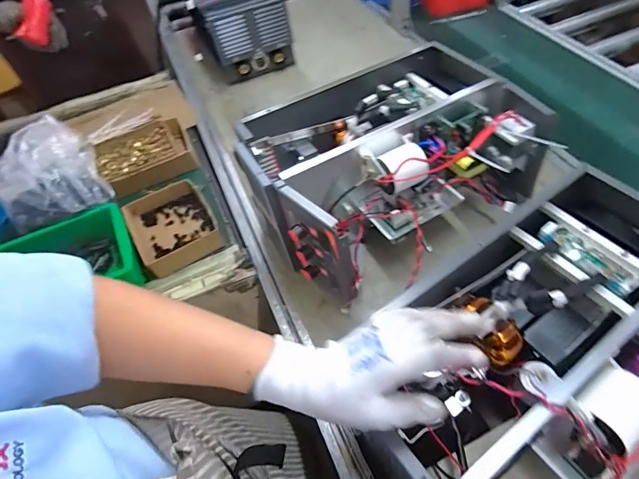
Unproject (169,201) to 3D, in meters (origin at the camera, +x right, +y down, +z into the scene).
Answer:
(-0.303, -0.073, 0.858)

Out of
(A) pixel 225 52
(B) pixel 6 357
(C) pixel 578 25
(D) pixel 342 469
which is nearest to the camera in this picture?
(B) pixel 6 357

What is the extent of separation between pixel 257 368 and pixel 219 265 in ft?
1.455

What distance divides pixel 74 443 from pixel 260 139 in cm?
57.0

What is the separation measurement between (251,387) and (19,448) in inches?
6.15

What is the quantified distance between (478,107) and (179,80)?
900mm

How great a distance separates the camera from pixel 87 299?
0.307 m

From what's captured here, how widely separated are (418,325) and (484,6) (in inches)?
50.97

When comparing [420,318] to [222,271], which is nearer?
[420,318]

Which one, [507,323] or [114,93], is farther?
[114,93]

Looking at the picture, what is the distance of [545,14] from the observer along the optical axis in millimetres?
1342

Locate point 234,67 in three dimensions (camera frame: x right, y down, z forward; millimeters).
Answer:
(-223, -463, 1144)

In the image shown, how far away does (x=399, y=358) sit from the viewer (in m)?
0.302

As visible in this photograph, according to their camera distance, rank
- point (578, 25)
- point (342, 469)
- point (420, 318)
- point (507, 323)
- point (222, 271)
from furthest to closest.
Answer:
point (578, 25)
point (222, 271)
point (342, 469)
point (507, 323)
point (420, 318)

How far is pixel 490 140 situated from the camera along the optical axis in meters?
0.659

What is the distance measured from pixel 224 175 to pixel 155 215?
0.171 meters

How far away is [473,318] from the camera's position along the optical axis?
0.324 m

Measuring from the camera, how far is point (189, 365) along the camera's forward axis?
1.082 feet

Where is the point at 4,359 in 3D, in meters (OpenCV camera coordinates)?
(-0.158, 0.062, 0.216)

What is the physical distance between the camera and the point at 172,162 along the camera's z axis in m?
0.900

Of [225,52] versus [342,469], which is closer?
[342,469]

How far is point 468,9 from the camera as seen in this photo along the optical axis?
4.133 ft

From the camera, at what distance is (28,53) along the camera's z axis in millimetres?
1425
